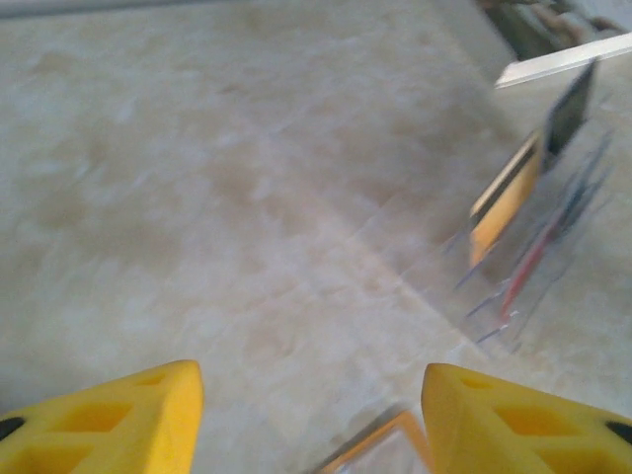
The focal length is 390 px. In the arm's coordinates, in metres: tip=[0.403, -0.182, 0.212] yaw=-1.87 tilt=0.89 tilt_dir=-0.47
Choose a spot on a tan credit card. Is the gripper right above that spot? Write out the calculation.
Tan credit card: at (497, 206)
Going straight down, the gripper lands at: (253, 402)
Error right in the picture ≈ 0.139 m
Error up in the picture ≈ 0.114 m
Picture right, in the arm's axes = (cos(yaw), sin(yaw)) = (cos(-1.87), sin(-1.87)) = (-0.295, -0.956)
Picture up, in the arm's axes = (-sin(yaw), cos(yaw)) = (0.956, -0.295)
Move = error right * picture right + error up * picture up = 0.139 * (-0.295, -0.956) + 0.114 * (0.956, -0.295) = (0.068, -0.167) m
Goal = tip + move = (0.403, -0.182) + (0.068, -0.167) = (0.471, -0.349) m
Length of the move = sqrt(0.068^2 + (-0.167)^2) = 0.180 m
Lined up (within 0.02 m)? 0.180 >= 0.02, so no
